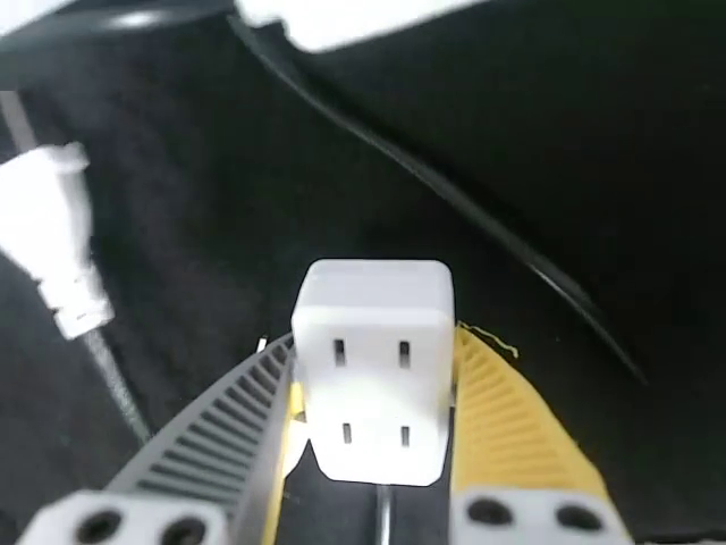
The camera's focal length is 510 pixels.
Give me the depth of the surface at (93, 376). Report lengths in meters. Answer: 0.144 meters
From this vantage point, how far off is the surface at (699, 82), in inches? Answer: 4.3 inches
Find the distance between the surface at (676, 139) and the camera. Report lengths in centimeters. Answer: 11.3 centimeters
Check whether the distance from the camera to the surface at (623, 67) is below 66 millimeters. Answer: No
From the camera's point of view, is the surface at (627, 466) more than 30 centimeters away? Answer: No
